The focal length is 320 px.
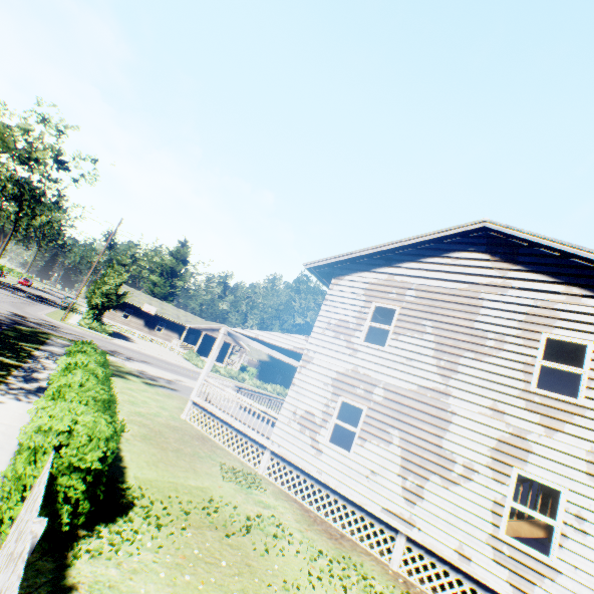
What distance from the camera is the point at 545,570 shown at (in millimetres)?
6639

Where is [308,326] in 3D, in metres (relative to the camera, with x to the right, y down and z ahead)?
(1.85, 4.64, 49.42)

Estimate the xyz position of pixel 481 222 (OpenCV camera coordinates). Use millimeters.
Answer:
(5824, -2345, 10008)

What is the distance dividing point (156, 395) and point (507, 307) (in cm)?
1610

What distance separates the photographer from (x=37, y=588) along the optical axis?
4032mm

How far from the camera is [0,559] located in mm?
3879

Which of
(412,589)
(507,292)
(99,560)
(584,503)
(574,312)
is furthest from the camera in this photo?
(507,292)

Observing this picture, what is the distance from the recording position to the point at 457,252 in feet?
34.9

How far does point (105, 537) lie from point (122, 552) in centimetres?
43

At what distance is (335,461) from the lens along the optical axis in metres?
10.0

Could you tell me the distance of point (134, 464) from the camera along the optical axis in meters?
8.32

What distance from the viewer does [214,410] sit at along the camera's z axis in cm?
1350

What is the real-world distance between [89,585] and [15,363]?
11343mm

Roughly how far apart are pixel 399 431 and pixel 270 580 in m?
5.10

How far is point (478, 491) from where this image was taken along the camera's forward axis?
7.79m

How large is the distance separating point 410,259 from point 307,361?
5341 mm

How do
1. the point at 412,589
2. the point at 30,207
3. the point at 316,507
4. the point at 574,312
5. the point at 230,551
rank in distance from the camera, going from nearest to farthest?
1. the point at 230,551
2. the point at 412,589
3. the point at 574,312
4. the point at 316,507
5. the point at 30,207

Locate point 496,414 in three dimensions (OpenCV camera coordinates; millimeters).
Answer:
(5210, 3090, 8215)

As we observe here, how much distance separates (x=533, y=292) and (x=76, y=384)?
11529 mm

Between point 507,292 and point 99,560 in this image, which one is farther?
point 507,292

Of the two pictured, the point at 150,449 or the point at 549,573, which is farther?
the point at 150,449

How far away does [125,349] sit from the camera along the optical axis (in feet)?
99.2

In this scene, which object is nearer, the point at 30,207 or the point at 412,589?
the point at 412,589
